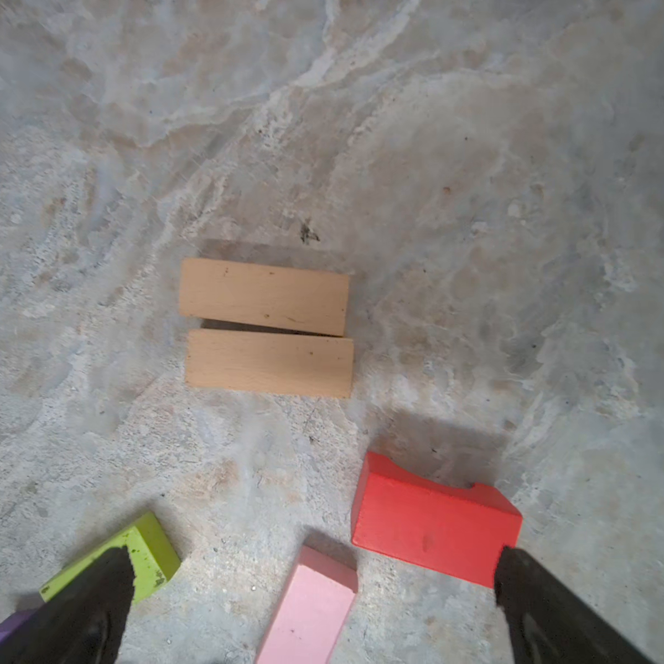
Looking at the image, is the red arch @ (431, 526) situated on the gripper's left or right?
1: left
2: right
2
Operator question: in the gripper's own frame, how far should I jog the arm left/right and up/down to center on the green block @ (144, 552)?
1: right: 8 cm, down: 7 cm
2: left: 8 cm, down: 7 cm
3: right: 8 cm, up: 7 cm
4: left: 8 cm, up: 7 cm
2
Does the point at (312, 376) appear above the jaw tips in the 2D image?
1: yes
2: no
1
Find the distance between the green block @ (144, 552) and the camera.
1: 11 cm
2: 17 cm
2
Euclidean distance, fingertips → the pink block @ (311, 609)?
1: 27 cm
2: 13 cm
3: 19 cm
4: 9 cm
4
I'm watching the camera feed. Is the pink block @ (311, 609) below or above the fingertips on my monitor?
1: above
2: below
2
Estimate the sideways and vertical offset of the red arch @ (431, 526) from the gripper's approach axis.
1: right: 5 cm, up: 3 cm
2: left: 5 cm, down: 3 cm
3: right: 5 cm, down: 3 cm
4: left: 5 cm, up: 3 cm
3
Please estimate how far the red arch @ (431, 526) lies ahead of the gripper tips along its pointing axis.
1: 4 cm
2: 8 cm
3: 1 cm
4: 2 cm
1
